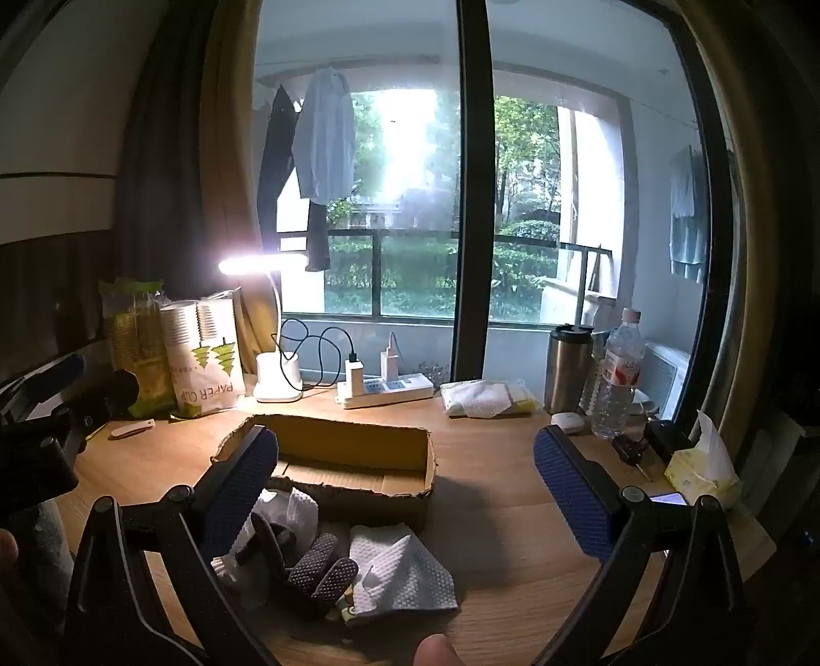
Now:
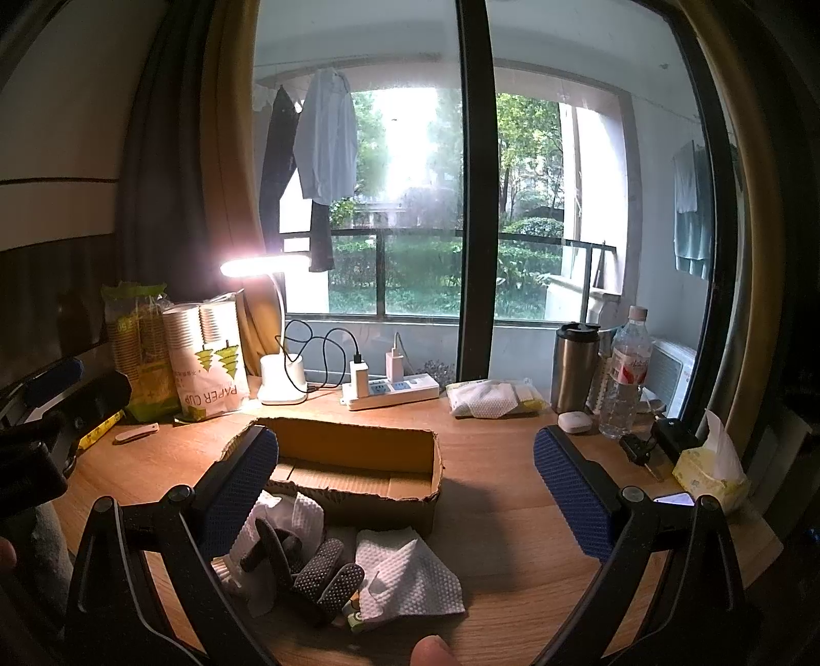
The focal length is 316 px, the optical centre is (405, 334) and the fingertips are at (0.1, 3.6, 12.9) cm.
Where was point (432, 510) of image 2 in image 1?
[425, 506]
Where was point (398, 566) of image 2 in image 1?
[391, 561]
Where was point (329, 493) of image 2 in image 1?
[324, 489]
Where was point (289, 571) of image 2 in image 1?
[284, 565]
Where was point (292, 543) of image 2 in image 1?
[287, 537]
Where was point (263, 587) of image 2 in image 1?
[257, 580]
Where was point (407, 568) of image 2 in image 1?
[400, 563]
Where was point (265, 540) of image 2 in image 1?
[260, 534]
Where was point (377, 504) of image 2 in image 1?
[371, 500]
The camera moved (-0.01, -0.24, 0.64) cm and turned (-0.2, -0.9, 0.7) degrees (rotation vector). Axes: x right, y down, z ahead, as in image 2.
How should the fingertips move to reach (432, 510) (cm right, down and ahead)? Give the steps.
Match in image 1: (425, 506)
Lens distortion: too large to triangulate
Estimated depth: about 28.8 cm
Right of the camera: about 2.8 cm
Down from the camera: about 18.0 cm
From the fingertips = (right, down, depth) - fingertips = (2.8, 18.0, 28.8) - (0.1, 3.6, 12.9) = (2.7, 14.4, 15.9) cm
Would closing now pinch that exact spot? no
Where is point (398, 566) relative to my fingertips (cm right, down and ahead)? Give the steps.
Match in image 1: (391, 561)
Lens distortion: too large to triangulate
Estimated depth: about 22.3 cm
Right of the camera: about -0.6 cm
Down from the camera: about 20.5 cm
From the fingertips = (right, down, depth) - fingertips = (-0.6, 20.5, 22.3) - (0.1, 3.6, 12.9) = (-0.7, 16.9, 9.4) cm
Would closing now pinch that exact spot? no
